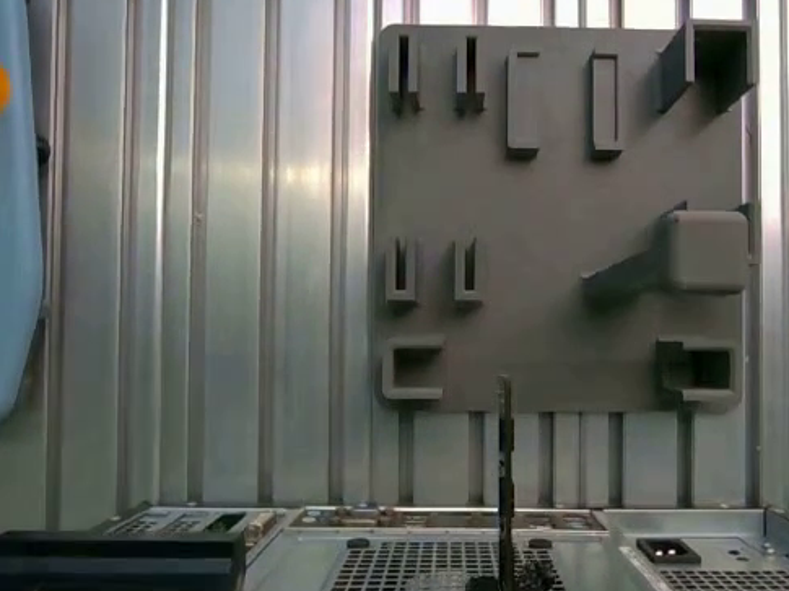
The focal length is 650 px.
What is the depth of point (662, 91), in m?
0.36
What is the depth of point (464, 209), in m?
0.36
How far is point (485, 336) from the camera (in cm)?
35.9
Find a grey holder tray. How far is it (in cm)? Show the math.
Pixel: (560, 232)
Edge pixels: (562, 30), (562, 411)
Size in pixels = 411 - 30 = 381 px
Physical size ≈ 21.4 cm
Depth = focal length * physical size / size in pixels = 650 * 21.4 / 381 = 36.5 cm
